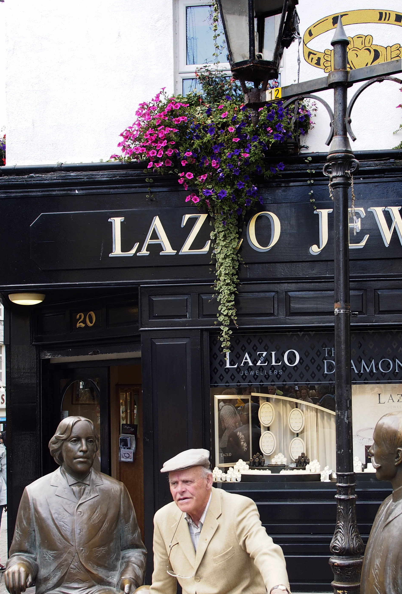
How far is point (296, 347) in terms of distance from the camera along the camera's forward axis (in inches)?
316

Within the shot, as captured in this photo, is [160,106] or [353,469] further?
[160,106]

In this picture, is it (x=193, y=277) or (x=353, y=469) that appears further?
(x=193, y=277)

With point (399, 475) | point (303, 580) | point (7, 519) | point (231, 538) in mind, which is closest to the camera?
point (399, 475)

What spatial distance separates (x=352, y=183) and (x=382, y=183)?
1.59m

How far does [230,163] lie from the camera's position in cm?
775

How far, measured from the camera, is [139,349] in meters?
8.60

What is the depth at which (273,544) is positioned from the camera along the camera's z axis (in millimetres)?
3764

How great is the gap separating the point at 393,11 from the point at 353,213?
2.17 meters

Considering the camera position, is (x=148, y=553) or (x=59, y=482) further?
(x=148, y=553)

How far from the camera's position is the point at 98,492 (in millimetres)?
4410

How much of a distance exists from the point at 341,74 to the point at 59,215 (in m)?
4.32

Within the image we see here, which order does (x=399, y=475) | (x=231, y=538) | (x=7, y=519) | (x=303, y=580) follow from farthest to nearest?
(x=7, y=519), (x=303, y=580), (x=231, y=538), (x=399, y=475)

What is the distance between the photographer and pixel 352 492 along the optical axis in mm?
4513

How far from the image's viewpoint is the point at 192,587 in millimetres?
3864

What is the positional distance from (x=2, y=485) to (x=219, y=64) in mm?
6518

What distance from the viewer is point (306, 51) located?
8.45 metres

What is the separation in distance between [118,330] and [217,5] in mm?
3345

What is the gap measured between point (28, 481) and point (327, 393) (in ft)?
11.5

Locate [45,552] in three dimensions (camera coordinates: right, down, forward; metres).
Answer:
(-0.84, 1.38, 4.33)

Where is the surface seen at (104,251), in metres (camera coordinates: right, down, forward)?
(-0.96, -0.45, 8.27)

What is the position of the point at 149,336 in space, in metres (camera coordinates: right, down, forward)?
(-0.51, 0.40, 8.10)

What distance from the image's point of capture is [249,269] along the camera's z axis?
803 cm
